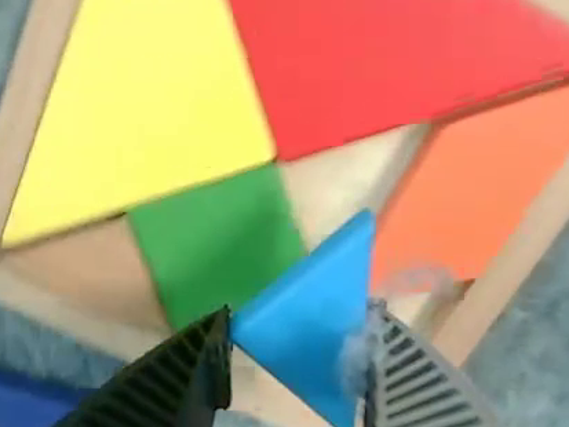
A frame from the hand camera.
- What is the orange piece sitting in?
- The orange piece is sitting in the wooden puzzle tray.
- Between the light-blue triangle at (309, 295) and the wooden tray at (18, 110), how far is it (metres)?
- 0.076 meters.
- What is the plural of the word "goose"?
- Geese
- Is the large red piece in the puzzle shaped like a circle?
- No, the large red piece has straight edges and is not a circle.
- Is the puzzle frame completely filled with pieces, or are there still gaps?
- The puzzle frame still has empty gaps.
